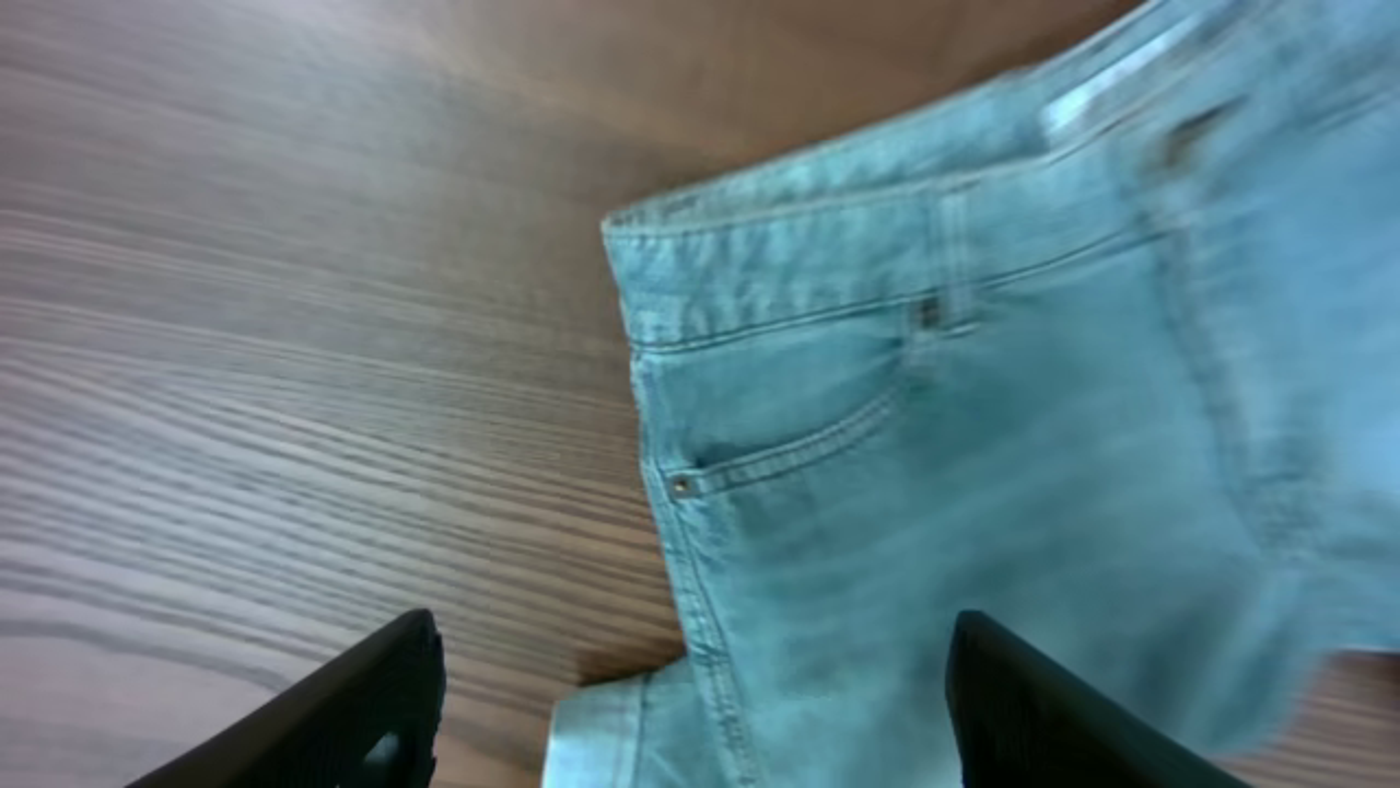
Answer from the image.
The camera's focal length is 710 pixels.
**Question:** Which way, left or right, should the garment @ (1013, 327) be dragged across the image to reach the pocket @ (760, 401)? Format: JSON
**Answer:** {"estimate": "left"}

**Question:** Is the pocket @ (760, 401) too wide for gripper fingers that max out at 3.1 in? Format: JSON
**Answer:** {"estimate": false}

